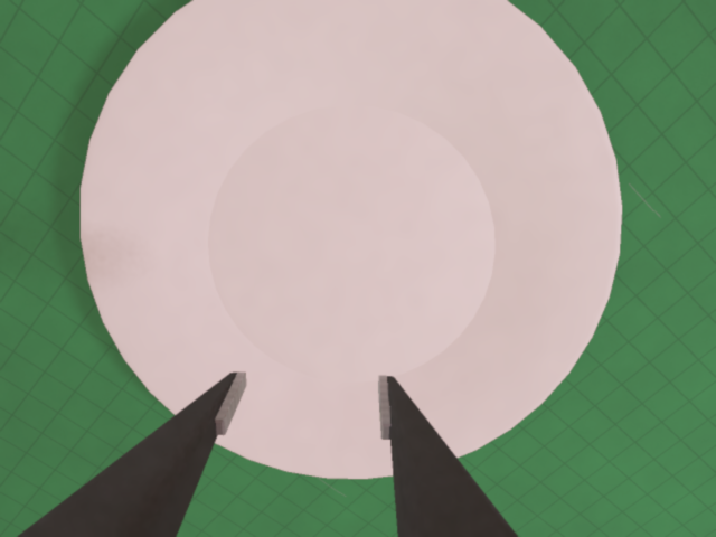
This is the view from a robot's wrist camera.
- sensor-to-plate @ (x=351, y=219) distance: 21 centimeters
- sensor-to-spot at (x=167, y=302) distance: 22 centimeters
- sensor-to-spot at (x=5, y=64) distance: 19 centimeters
- sensor-to-spot at (x=63, y=432) distance: 26 centimeters
